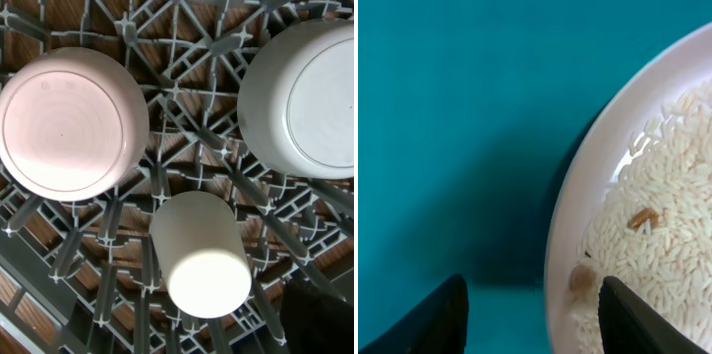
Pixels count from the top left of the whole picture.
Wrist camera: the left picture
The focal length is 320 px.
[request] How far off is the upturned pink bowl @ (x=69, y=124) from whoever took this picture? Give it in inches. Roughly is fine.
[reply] roughly 8 inches
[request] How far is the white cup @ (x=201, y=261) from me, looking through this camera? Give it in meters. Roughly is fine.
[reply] roughly 0.22 meters
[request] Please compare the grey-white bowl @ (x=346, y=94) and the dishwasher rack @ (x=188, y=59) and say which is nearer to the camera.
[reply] the grey-white bowl
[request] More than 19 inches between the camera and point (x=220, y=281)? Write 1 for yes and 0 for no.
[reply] 0
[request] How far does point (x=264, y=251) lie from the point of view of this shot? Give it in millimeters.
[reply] roughly 326 millimeters
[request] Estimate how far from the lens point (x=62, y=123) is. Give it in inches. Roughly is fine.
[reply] roughly 8 inches
